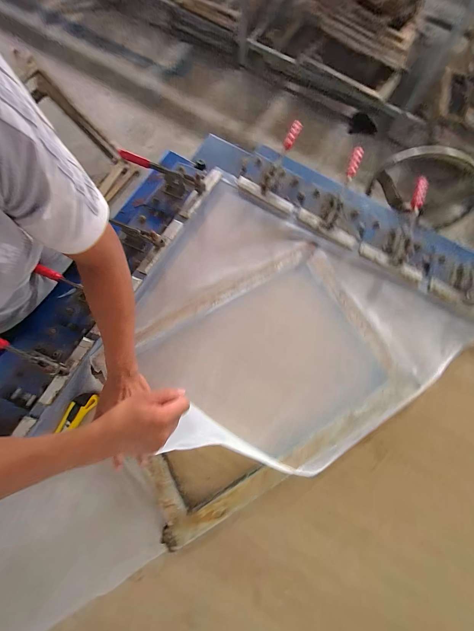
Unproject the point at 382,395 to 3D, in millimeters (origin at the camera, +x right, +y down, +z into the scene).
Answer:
(295, 163, 470)

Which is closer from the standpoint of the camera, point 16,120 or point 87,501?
point 16,120

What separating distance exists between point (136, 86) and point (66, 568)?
94.47 inches

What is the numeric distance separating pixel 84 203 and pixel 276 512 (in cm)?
60.5

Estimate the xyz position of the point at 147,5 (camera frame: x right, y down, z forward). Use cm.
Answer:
(-60.4, -208.9, 156.0)

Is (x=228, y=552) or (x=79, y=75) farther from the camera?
(x=79, y=75)

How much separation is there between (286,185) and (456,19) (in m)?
2.138

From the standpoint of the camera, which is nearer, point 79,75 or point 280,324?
point 280,324

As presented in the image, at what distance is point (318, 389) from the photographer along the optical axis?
0.496 metres

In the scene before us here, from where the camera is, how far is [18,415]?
471 millimetres

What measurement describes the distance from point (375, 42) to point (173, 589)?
263.5 cm

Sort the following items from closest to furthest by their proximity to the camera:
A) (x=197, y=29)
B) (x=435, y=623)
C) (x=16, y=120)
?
(x=16, y=120) → (x=435, y=623) → (x=197, y=29)

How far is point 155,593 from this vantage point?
413 mm

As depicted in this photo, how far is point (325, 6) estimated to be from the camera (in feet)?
4.367

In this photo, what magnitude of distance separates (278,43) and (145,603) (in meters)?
2.871

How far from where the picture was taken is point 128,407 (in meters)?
0.318

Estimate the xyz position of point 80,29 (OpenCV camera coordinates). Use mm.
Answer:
(-1128, -2062, 1666)

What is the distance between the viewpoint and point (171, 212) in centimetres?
56.3

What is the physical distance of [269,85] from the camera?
1.553m

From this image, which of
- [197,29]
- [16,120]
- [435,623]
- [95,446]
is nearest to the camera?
[16,120]

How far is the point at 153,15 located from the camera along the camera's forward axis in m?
1.581

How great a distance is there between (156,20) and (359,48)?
1397 millimetres

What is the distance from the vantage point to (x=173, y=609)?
41.1cm
